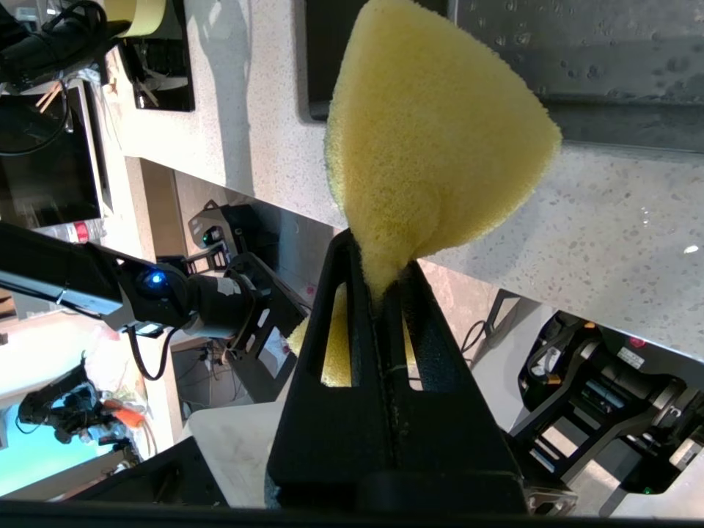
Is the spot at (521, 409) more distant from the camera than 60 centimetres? Yes.
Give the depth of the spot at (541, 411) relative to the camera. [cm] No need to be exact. 95 centimetres.
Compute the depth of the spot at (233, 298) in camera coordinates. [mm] 647 millimetres.
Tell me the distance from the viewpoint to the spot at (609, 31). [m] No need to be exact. 0.44 metres.
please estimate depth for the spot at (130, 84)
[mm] 916 millimetres.
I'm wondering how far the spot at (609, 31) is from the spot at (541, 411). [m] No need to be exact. 0.73 metres.
